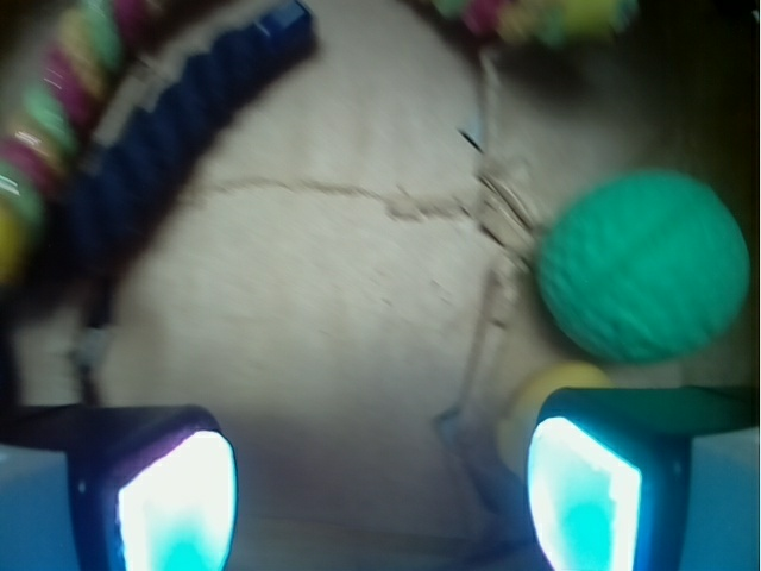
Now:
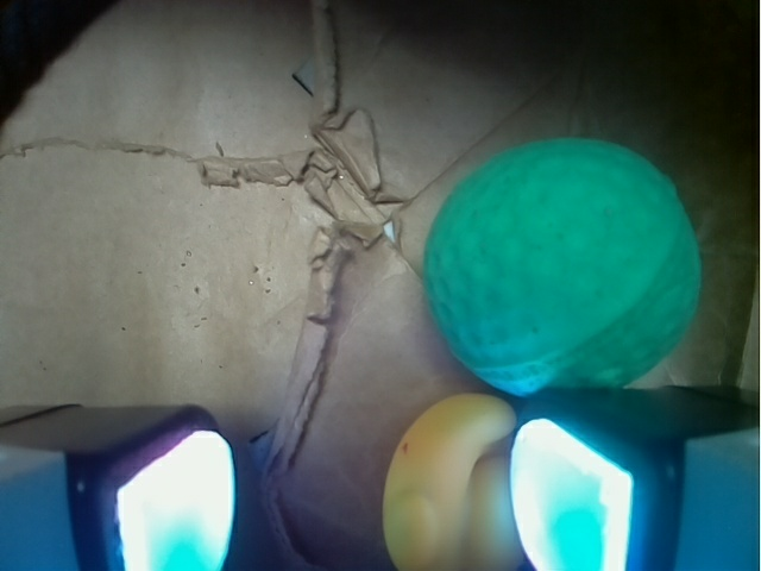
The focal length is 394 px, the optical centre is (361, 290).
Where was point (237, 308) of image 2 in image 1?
[419, 319]
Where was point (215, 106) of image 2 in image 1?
[398, 154]
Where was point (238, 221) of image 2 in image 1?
[419, 247]
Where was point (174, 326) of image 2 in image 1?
[367, 333]
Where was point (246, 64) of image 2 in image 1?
[421, 121]
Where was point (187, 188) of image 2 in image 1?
[377, 220]
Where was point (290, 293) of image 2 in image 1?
[463, 307]
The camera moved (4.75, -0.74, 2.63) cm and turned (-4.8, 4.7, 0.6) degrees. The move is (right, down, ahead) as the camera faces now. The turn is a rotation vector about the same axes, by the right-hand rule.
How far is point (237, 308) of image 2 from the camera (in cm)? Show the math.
Same point in image 1: (419, 319)
Lens distortion: small
Without the rotation = (419, 319) rotated by (4.8, -4.7, -0.6) degrees = (386, 285)
Shift in x = 386 - 237 = 149 px
Pixels from centre = 386 - 361 = 25 px
Depth = (focal length · move right - pixels from centre · move ahead) / shift = (394 · 4.75 - 25 · 2.63) / 149 = (1871.5 - 65.75) / 149 = 1805.75 / 149 = 12.1 cm
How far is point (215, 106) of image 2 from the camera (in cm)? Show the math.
Same point in image 1: (398, 154)
Lens distortion: small
Without the rotation = (398, 154) rotated by (4.8, -4.7, -0.6) degrees = (365, 116)
Shift in x = 365 - 215 = 150 px
Pixels from centre = 365 - 361 = 4 px
Depth = (focal length · move right - pixels from centre · move ahead) / shift = (394 · 4.75 - 4 · 2.63) / 150 = (1871.5 - 10.52) / 150 = 1860.98 / 150 = 12.4 cm
